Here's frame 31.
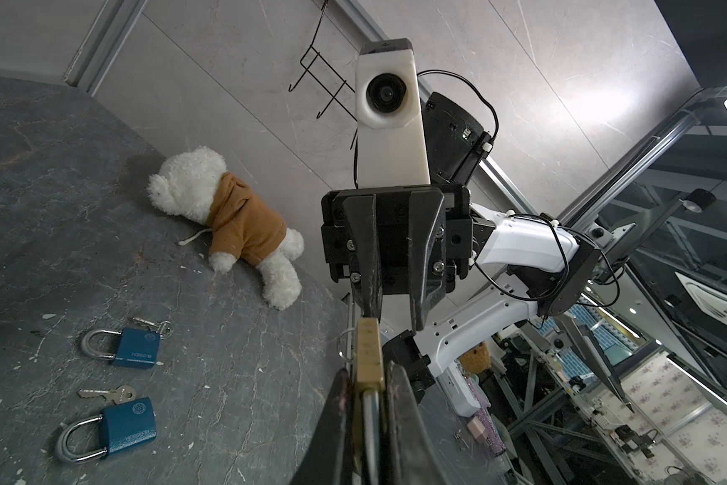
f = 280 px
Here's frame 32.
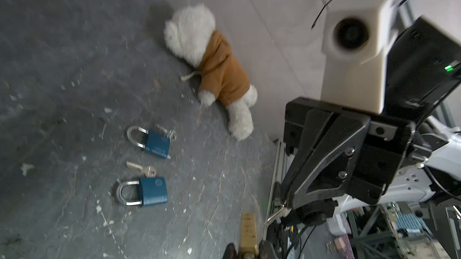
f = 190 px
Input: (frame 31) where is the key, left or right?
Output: Left.
